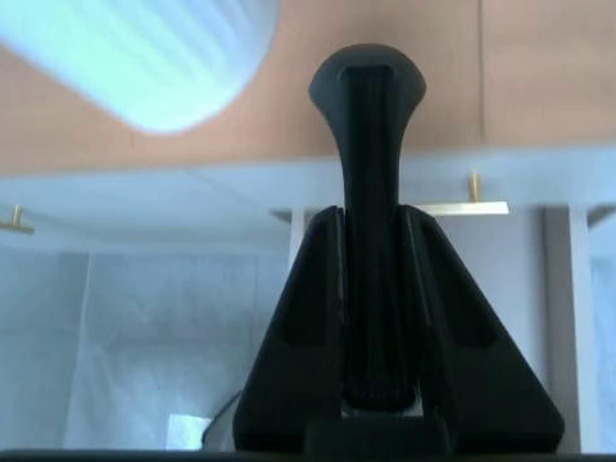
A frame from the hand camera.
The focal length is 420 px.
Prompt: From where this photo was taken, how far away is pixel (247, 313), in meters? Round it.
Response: 1.09

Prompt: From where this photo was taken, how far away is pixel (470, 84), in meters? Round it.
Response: 0.24

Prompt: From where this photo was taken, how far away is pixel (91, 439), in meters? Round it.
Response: 1.22

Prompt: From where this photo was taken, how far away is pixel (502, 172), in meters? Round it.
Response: 0.28

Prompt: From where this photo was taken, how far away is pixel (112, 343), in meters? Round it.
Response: 1.21

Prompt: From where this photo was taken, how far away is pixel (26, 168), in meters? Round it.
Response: 0.35

